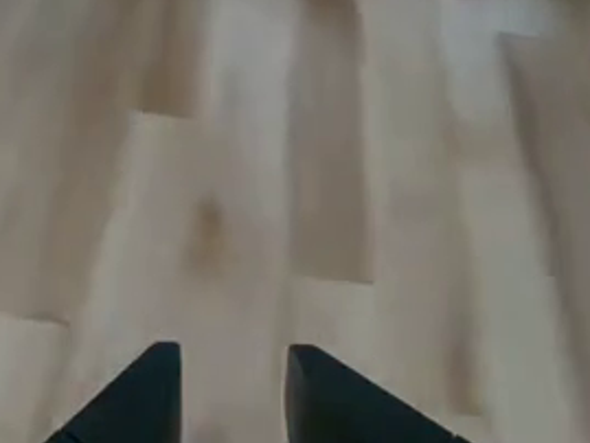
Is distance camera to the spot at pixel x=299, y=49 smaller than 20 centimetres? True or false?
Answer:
false
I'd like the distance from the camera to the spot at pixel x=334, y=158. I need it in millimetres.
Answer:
395 millimetres
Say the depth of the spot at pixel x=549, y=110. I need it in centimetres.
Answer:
44.5 centimetres
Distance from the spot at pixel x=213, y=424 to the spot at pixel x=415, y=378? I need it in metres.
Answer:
0.090 metres
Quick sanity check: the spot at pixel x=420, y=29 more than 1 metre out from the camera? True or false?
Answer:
false
